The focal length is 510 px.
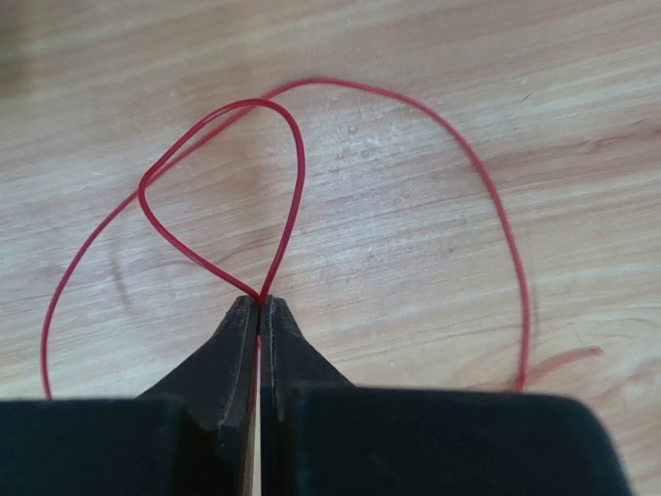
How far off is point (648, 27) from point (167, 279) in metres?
0.191

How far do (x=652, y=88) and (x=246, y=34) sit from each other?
0.145m

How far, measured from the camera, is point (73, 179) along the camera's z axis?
0.171 meters

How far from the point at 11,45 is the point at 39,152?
0.118 feet

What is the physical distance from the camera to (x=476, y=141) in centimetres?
19.1

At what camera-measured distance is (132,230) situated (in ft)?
0.590

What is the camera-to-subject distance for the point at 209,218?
7.21 inches

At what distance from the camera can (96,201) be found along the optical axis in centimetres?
17.5

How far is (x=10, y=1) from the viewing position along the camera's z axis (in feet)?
0.500

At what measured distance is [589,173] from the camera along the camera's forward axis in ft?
0.660

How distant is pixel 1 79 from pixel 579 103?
7.97 inches

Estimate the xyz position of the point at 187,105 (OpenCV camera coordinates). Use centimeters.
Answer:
(-5.0, -5.0, 17.1)

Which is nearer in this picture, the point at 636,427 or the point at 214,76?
the point at 214,76

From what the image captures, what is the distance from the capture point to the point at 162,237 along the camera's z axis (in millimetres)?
182

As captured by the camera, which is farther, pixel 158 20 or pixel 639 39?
pixel 639 39

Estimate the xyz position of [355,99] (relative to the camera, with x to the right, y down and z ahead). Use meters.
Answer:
(0.008, -0.052, 0.180)

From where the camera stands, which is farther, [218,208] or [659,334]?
[659,334]
